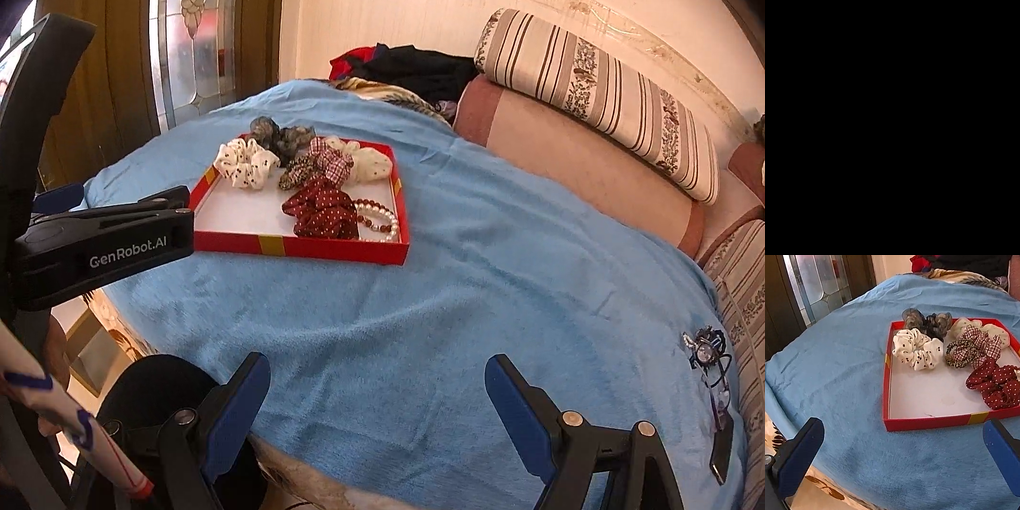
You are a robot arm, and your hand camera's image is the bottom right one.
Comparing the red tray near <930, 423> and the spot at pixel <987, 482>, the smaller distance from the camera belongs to the spot at pixel <987, 482>.
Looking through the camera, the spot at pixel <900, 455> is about 9 inches away.
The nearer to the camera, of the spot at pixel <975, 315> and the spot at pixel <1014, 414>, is the spot at pixel <1014, 414>.
